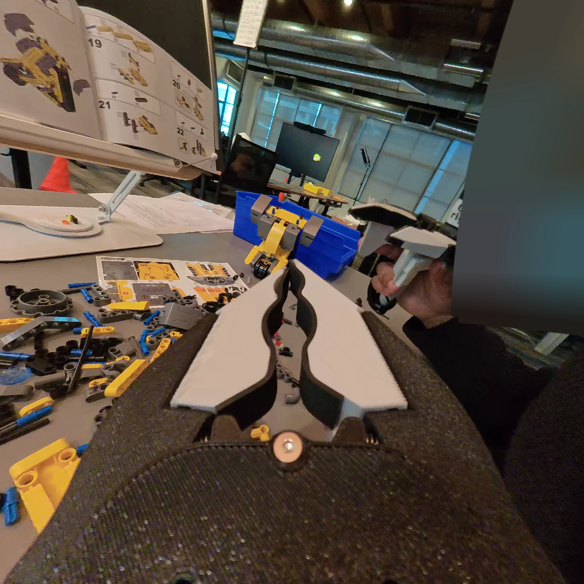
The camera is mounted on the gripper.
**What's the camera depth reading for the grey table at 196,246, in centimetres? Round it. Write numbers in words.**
Forty-seven centimetres

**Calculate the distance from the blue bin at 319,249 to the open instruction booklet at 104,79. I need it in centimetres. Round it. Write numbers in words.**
Forty centimetres

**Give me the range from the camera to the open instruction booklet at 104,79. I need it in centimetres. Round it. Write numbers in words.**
Twenty-seven centimetres

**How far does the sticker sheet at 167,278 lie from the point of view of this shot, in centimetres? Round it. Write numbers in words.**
Thirty-five centimetres

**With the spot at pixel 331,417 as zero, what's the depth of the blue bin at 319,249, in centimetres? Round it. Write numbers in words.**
Forty-six centimetres

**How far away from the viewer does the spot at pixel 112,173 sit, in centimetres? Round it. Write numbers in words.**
Three hundred sixty-one centimetres

